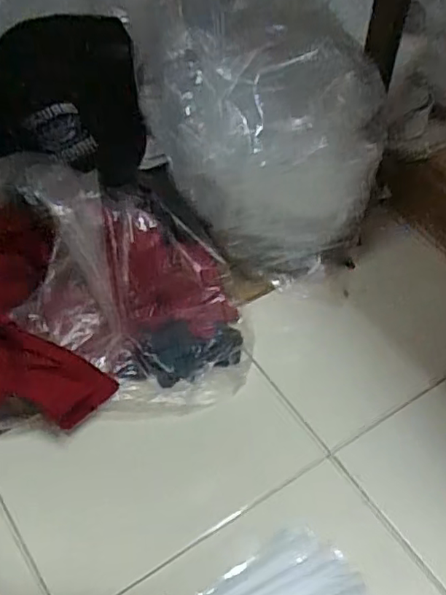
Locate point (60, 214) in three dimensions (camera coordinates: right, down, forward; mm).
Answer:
(-156, -76, 581)

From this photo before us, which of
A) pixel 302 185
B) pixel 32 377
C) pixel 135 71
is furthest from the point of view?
pixel 135 71

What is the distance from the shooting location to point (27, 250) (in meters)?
0.613

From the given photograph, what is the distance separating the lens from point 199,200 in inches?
26.97

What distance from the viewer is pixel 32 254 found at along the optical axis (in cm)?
61.0

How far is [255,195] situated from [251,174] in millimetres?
30

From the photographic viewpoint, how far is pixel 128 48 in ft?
2.408

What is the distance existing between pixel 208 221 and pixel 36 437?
31.4 centimetres

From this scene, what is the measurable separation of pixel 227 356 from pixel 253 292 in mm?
121

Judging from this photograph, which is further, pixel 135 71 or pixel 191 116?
pixel 135 71

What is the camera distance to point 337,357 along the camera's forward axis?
743 mm

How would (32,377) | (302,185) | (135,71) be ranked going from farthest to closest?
(135,71)
(302,185)
(32,377)

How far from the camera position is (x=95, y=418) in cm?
60.1

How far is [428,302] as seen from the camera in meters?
0.708

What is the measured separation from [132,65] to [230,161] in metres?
0.215

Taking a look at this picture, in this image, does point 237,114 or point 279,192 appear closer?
point 237,114

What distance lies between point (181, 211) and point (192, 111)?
0.449 feet

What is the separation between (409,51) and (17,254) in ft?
1.774

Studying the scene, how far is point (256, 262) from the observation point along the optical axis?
2.370ft

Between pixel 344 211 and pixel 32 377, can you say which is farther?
pixel 344 211

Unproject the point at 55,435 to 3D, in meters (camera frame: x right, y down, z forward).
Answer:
(-0.177, 0.147, 0.597)

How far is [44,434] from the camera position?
1.956 ft

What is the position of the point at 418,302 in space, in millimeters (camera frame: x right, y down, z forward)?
(242, 8, 712)
